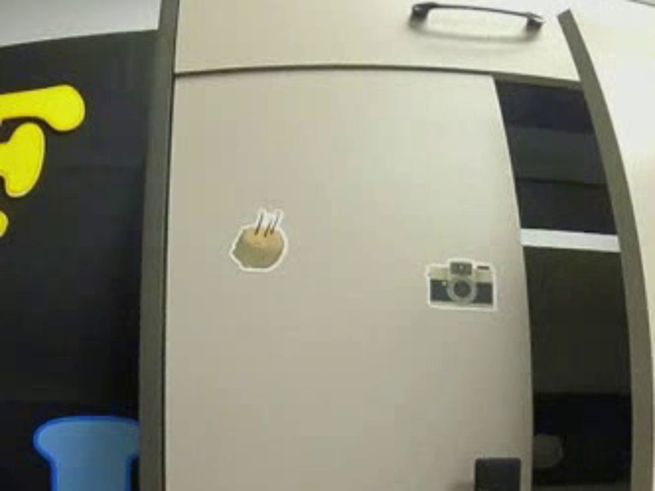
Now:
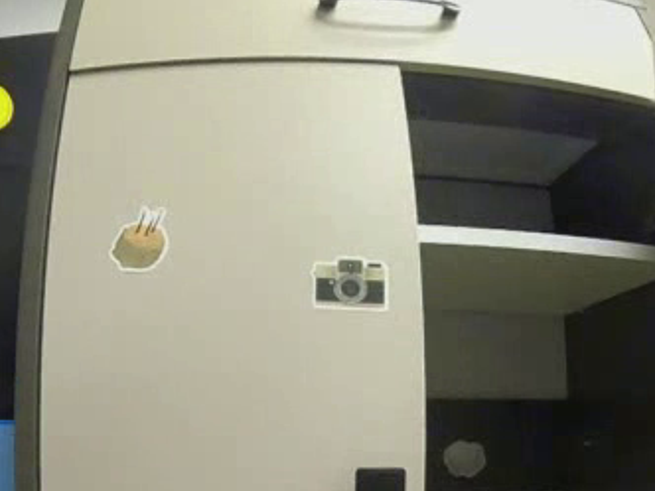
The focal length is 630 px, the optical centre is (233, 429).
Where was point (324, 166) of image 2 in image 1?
[430, 172]
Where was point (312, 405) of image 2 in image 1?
[427, 400]
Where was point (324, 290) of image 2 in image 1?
[437, 291]
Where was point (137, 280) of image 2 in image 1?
[257, 281]
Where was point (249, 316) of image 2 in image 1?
[366, 315]
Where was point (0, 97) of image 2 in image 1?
[72, 97]
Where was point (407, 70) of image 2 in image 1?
[500, 79]
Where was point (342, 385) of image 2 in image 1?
[455, 381]
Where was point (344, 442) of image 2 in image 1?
[457, 435]
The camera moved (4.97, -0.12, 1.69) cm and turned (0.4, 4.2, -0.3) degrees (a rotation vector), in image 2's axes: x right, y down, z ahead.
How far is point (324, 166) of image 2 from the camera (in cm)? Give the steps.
Same point in image 1: (430, 172)
Lens distortion: too large to triangulate
Estimated depth ≈ 39.6 cm
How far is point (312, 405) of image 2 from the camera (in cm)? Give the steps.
Same point in image 1: (427, 400)
Lens distortion: too large to triangulate
Estimated depth ≈ 39.4 cm
